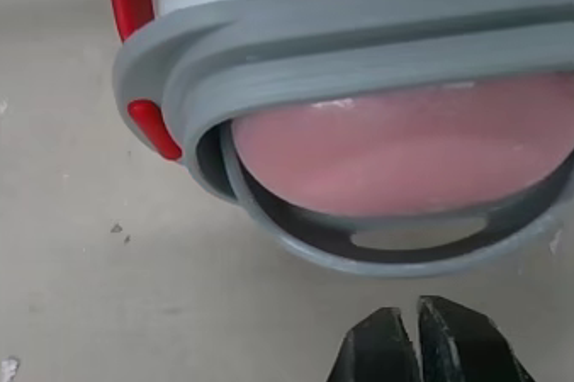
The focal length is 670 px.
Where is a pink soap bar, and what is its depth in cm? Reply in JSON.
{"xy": [447, 148], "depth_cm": 8.7}
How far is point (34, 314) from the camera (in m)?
0.137
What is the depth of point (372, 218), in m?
0.093
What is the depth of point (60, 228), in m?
0.138
